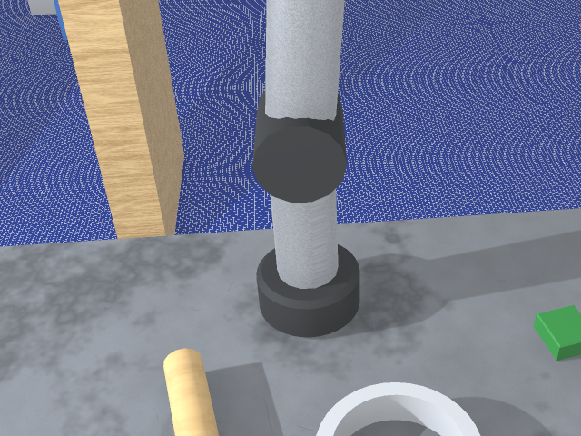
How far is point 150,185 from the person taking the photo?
6.165 ft

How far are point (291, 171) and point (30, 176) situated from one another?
6.632 feet

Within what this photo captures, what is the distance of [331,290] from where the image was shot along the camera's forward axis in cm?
54.4

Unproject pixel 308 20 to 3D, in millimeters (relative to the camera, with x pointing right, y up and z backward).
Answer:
(9, 103, -426)

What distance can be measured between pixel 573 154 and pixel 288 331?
1.926 meters

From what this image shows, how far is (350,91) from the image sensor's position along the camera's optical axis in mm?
2630

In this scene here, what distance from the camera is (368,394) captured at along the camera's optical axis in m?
0.488

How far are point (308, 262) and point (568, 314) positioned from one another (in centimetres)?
17.9

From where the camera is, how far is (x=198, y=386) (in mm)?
502

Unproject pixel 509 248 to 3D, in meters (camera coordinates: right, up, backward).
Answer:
(0.167, -0.023, -0.618)

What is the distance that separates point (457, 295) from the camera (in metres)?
0.582

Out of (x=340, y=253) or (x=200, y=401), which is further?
(x=340, y=253)

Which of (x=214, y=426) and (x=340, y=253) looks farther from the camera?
(x=340, y=253)

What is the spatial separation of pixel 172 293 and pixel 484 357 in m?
0.227

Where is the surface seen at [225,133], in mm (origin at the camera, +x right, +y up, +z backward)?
(-196, 256, -2477)

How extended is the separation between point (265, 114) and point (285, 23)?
0.225 ft

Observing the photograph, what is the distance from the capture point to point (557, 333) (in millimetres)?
529

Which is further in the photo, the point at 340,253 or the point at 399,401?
the point at 340,253

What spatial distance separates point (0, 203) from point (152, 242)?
5.747 feet

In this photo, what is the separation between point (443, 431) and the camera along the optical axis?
486 millimetres

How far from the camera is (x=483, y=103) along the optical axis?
252.9 cm
